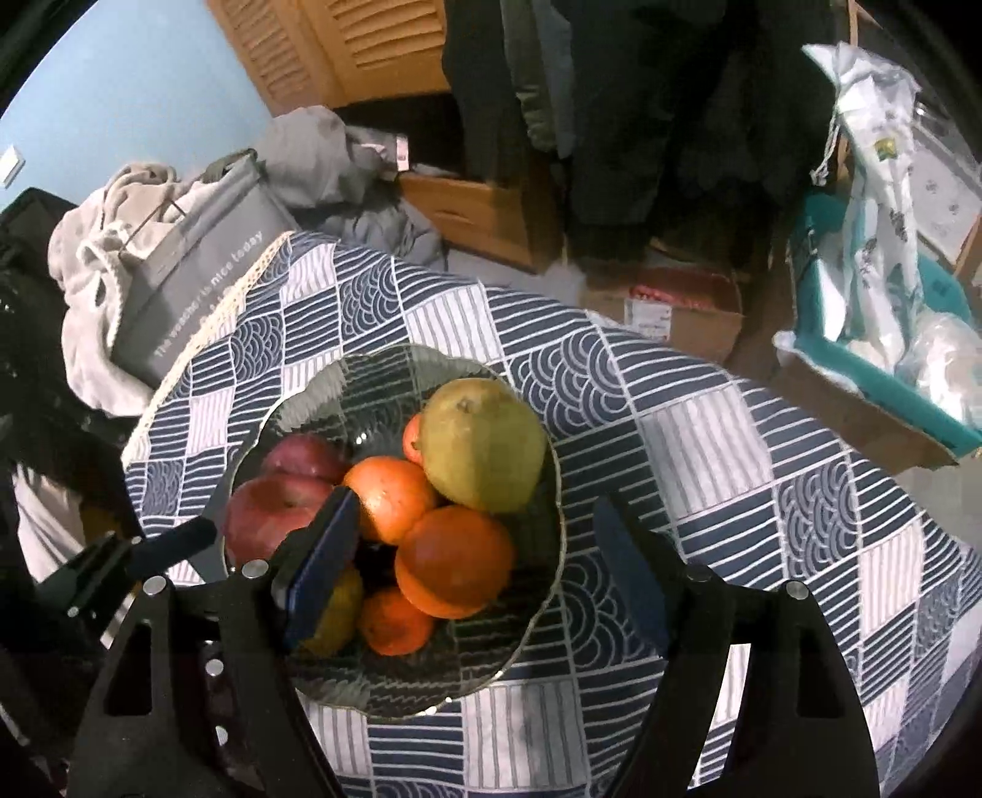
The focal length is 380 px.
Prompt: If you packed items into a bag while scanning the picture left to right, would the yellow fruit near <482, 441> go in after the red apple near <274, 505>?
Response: yes

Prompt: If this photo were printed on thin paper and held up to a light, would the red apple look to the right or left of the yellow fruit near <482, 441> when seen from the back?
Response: right

